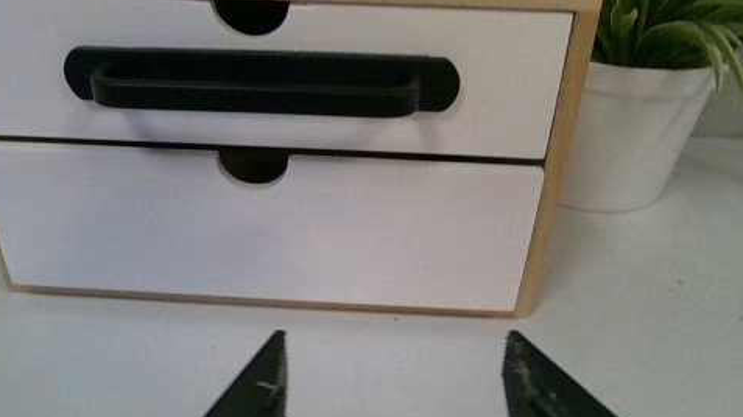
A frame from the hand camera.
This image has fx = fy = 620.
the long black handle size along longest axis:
203 millimeters
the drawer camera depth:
313 millimeters
